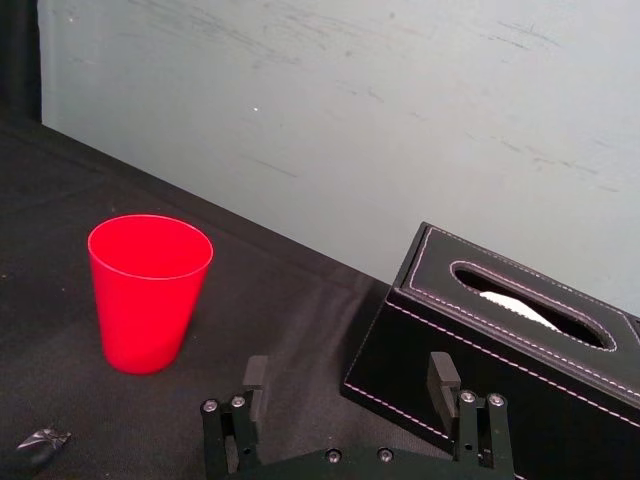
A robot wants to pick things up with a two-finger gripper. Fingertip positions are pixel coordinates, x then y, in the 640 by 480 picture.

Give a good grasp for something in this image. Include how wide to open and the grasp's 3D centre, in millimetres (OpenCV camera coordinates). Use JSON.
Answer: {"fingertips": [[65, 279], [223, 290]], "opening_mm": 85, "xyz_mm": [-102, 23, 229]}

